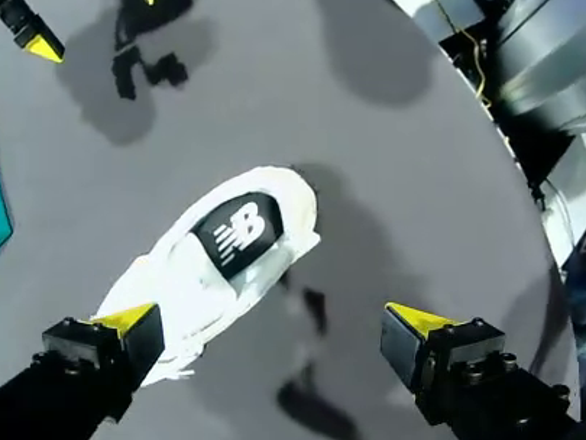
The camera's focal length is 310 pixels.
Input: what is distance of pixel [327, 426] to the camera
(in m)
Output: Looks like 0.297 metres.
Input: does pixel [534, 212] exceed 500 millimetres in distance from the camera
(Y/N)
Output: N
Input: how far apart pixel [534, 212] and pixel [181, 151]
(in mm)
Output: ~440 millimetres
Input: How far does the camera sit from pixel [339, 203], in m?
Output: Depth: 0.304 metres.
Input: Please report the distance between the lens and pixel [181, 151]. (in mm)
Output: The camera is 302 millimetres from pixel [181, 151].
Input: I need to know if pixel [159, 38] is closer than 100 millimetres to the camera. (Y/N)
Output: N
